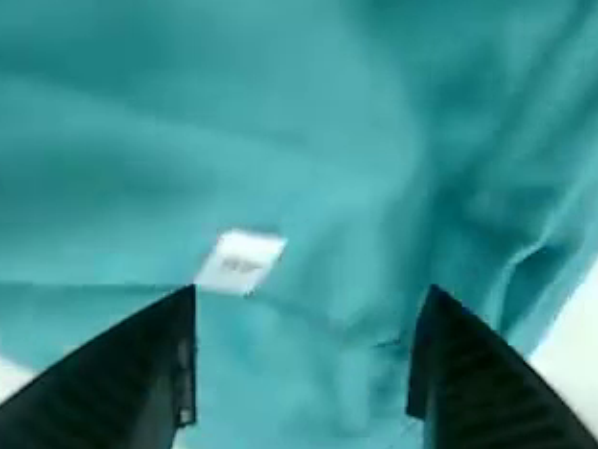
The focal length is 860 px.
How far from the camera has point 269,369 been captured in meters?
0.191

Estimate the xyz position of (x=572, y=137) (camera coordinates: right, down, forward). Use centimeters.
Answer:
(6.0, -1.9, 19.1)

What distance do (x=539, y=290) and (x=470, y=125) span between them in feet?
0.139

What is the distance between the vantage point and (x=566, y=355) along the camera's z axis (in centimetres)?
21.7

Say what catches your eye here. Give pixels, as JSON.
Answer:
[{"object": "small white tag", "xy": [244, 263]}]

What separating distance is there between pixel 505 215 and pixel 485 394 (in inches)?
3.47

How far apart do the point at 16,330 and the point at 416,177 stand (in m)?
0.087

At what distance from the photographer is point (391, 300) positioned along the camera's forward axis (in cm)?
19.1

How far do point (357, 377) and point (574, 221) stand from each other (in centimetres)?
6.0

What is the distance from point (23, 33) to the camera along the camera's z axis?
0.150m

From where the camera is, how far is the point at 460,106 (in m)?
0.188

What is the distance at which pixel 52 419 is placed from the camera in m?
0.101

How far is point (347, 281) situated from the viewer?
0.615ft

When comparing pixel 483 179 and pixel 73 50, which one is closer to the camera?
pixel 73 50

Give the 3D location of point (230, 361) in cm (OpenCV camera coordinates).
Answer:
(-1.5, 3.0, 18.7)

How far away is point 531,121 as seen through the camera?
19.1 centimetres

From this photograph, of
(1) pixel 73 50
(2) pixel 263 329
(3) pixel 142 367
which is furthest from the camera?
(2) pixel 263 329

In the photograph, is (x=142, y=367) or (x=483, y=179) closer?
(x=142, y=367)
